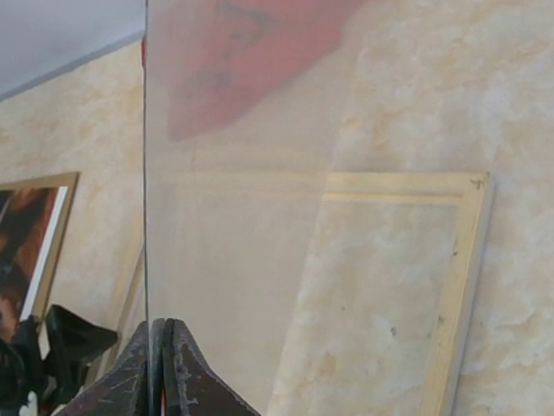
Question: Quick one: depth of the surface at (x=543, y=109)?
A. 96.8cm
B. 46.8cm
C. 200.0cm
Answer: B.

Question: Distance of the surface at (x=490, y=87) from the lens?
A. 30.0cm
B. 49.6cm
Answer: B.

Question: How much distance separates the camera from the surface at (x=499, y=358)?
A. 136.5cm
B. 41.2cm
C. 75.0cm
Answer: B.

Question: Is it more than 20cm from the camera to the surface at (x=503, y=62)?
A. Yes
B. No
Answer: A.

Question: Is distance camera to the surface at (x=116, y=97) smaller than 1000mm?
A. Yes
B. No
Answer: A.

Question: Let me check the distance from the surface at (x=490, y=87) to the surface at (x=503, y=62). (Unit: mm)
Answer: 23mm

